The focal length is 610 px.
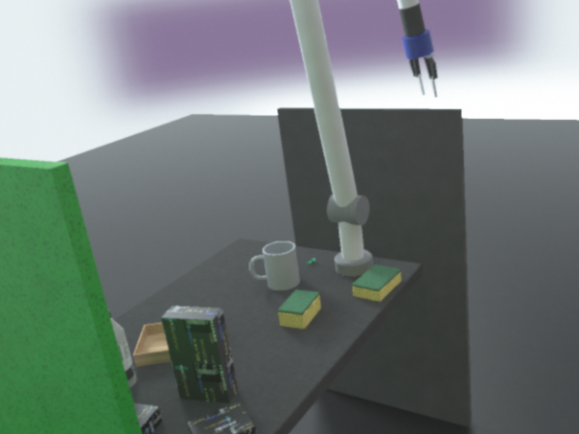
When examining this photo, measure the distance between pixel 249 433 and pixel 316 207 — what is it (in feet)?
3.37

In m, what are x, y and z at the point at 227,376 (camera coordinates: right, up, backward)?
(-0.104, -0.270, -1.038)

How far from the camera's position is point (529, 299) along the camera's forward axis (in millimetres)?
2523

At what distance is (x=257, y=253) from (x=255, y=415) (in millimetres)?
649

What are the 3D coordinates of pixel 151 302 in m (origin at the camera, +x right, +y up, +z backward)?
(-0.317, -0.197, -1.435)

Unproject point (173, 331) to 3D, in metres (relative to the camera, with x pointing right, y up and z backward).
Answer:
(-0.190, -0.188, -1.021)

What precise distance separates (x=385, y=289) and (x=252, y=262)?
1.022ft

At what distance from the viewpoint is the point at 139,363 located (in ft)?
3.91

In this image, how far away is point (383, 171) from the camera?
1712 mm

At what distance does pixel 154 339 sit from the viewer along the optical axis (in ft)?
4.17

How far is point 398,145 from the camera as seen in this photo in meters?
1.66

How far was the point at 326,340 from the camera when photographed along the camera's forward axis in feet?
3.88

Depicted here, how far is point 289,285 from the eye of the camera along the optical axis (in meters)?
1.40

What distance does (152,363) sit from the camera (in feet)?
3.91

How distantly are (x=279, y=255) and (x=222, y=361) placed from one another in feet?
1.28

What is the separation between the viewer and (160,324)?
1284 millimetres
